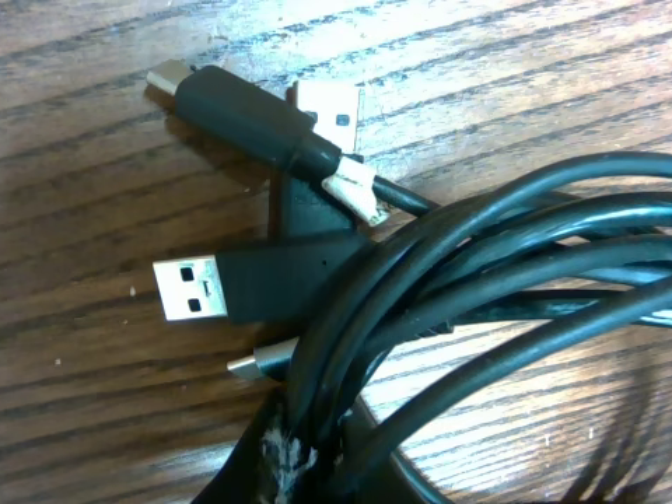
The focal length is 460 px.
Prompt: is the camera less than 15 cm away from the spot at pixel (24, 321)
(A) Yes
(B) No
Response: A

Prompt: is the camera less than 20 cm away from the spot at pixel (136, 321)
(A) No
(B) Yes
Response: B

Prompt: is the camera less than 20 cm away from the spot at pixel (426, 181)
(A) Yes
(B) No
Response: A

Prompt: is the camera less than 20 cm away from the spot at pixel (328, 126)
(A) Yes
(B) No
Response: A

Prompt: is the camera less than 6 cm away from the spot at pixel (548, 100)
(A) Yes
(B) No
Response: B

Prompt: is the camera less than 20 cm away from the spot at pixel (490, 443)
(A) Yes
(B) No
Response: A

